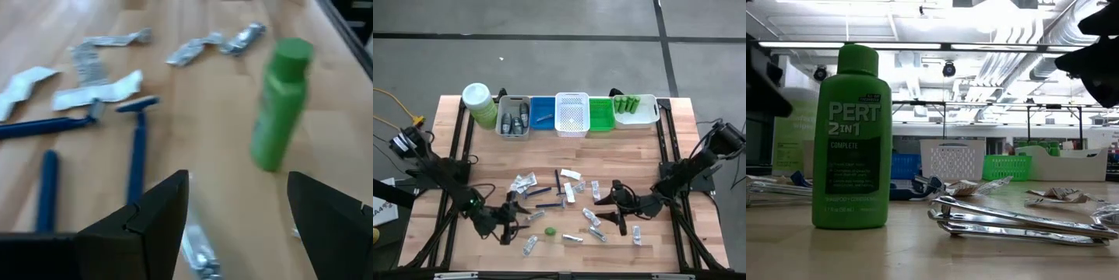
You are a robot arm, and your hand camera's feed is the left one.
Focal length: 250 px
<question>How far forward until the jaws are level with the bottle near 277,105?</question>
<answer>0.06 m</answer>
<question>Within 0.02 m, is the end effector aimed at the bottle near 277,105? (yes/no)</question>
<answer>no</answer>
